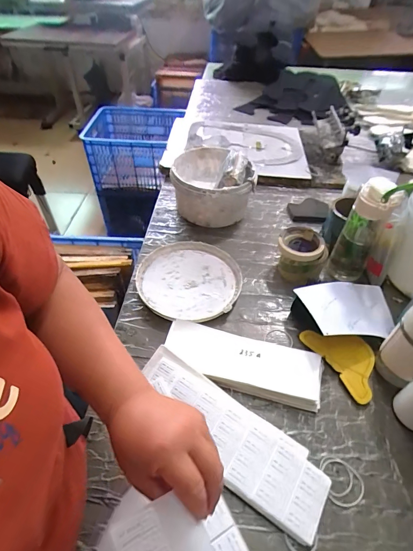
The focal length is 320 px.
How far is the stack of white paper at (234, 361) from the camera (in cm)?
54.5
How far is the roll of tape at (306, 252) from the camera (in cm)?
68.8
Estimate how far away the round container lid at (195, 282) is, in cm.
67.6
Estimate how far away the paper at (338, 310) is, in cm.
60.1
